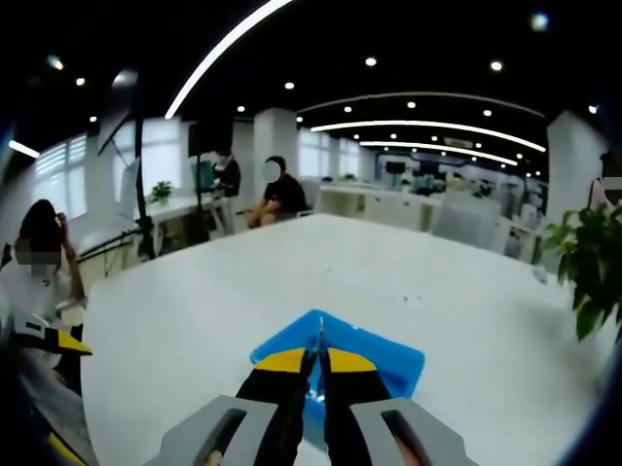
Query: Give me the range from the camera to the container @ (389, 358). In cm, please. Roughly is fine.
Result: It's roughly 21 cm from the lens.
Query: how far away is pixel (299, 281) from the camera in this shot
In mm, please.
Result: Depth: 465 mm.
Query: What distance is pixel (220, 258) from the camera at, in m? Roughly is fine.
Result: Looks like 0.58 m.
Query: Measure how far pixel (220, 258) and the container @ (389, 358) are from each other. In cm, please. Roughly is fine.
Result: Somewhere around 54 cm.
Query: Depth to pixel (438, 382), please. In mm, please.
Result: It's about 182 mm away.
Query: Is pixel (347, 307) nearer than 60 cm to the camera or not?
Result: yes
